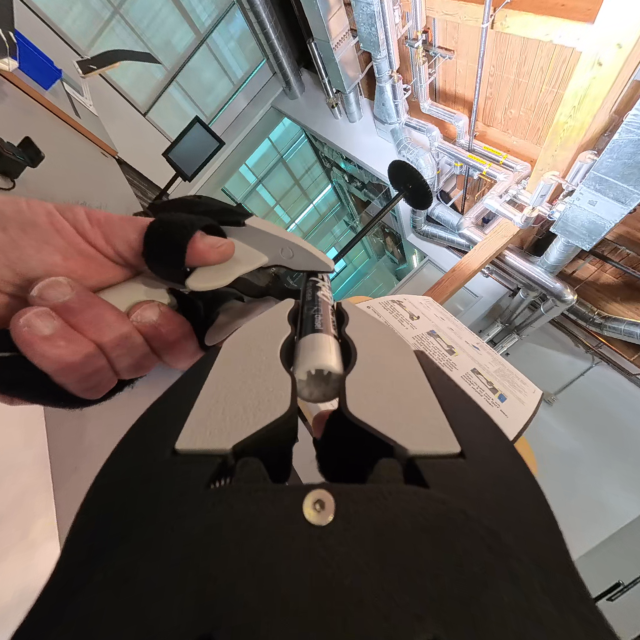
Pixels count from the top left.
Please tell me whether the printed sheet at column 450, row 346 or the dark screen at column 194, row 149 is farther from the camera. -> That's the dark screen.
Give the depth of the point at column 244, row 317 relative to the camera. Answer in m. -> Maybe 0.16 m.
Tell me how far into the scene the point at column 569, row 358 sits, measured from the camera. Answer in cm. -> 368 cm, roughly.
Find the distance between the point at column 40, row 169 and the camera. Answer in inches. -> Depth: 30 in.
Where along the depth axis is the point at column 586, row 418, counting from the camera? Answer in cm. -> Roughly 345 cm from the viewpoint.
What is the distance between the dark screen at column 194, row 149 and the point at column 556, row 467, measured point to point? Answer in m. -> About 5.10 m apart.
